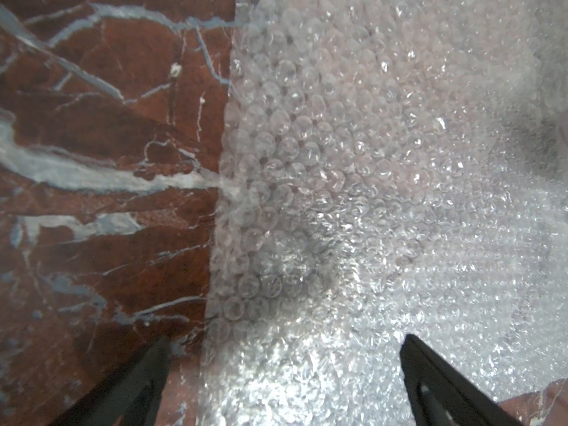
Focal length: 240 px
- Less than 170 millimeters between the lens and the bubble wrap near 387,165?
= yes
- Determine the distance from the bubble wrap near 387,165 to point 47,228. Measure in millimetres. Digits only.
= 145
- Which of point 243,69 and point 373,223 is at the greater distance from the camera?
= point 373,223
